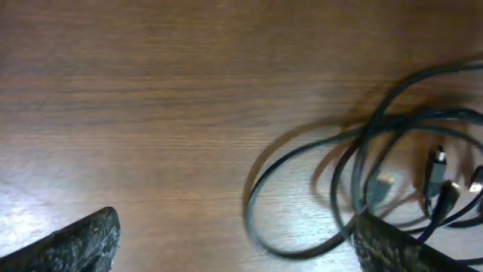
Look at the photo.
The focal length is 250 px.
distance left right from fingers to the plug @ [435, 171]? In centimetres, please. Just the number. Count right as positive. +18.0
If the hand keeps moving straight where it points, how far until the fingertips are level with the plug @ [435, 171]? In centimetres, please. Just the number. 11.8
